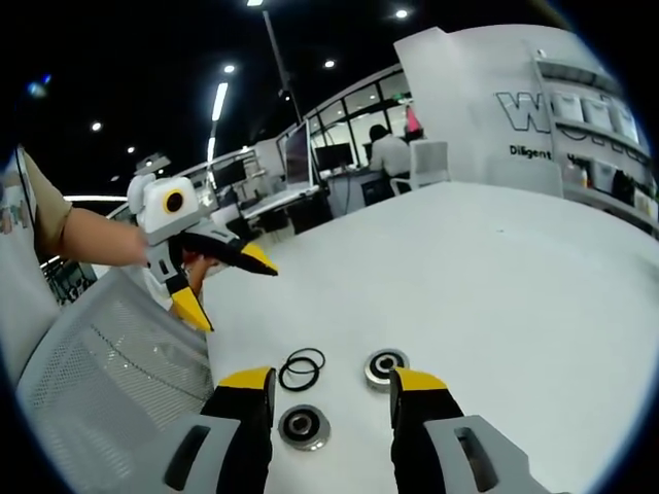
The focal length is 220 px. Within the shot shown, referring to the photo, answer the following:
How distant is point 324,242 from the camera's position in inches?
21.06

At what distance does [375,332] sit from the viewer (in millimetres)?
241

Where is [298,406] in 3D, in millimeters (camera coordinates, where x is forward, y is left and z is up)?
(157, 29, -123)

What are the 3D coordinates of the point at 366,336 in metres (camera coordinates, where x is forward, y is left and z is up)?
(0.239, -0.039, -0.085)

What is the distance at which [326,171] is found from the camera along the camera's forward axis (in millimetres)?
2438

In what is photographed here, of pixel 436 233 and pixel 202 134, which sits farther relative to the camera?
pixel 202 134

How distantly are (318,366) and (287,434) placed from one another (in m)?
0.089

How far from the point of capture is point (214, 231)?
0.193 m

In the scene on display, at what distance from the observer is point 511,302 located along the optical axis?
0.211m

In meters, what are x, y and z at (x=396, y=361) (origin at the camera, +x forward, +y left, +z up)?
(0.176, -0.058, -0.089)

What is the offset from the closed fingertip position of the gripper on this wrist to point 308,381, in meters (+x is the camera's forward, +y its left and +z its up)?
(0.073, 0.028, -0.060)

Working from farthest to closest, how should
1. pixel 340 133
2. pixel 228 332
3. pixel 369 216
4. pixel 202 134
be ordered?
pixel 340 133 > pixel 202 134 > pixel 369 216 > pixel 228 332

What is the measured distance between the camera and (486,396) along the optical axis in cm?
12.8

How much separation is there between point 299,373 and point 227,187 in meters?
3.611

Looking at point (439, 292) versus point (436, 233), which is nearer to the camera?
point (439, 292)

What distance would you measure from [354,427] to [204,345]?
269mm

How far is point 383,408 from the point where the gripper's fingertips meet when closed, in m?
0.081

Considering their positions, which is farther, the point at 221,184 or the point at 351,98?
the point at 351,98

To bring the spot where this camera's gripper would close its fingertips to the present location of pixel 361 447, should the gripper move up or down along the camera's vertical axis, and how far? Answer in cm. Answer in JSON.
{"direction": "down", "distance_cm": 8.4}

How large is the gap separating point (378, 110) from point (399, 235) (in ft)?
11.737

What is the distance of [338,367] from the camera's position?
20.8 centimetres

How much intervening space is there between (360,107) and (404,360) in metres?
4.144

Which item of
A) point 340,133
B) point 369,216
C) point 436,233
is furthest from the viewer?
point 340,133

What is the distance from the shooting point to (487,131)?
59.01 inches

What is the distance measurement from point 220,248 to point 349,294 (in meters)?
0.195

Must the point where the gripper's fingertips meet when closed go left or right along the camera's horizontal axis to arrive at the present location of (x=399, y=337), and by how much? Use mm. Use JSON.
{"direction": "right", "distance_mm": 71}

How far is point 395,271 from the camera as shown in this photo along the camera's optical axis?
34.8cm
